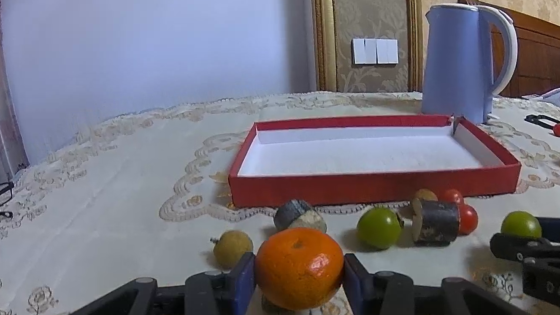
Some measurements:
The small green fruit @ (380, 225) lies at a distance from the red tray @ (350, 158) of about 176 mm.
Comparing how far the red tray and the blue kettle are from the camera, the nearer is the red tray.
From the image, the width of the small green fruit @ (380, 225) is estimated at 34 mm.
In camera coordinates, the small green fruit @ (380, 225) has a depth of 230 mm.
